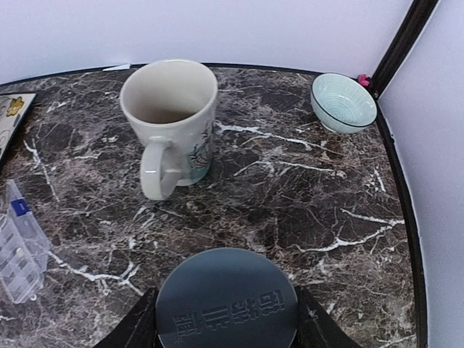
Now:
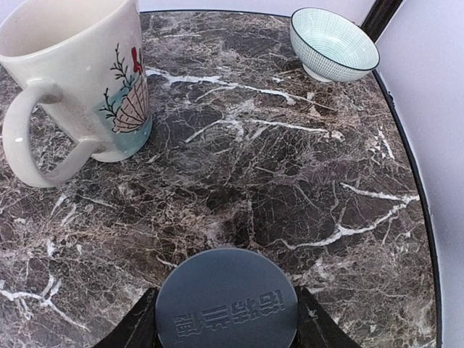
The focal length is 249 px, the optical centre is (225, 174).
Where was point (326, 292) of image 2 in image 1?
[325, 284]
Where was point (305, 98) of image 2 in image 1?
[319, 145]
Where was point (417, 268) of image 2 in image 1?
[398, 275]
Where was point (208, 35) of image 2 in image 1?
[249, 92]
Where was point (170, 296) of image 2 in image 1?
on the gripper
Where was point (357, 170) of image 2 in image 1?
[353, 200]
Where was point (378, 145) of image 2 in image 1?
[373, 181]
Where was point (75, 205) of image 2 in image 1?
[153, 214]
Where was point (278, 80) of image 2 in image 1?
[300, 131]
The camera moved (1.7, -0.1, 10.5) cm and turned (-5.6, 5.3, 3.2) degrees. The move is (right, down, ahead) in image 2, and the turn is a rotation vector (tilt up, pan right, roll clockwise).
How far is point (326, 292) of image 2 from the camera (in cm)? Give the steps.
Same point in image 1: (325, 284)
Lens distortion: too large to triangulate
Depth ~ 18.7 cm
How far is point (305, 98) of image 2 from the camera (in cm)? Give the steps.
Same point in image 1: (319, 145)
Lens distortion: too large to triangulate
Depth ~ 26.3 cm
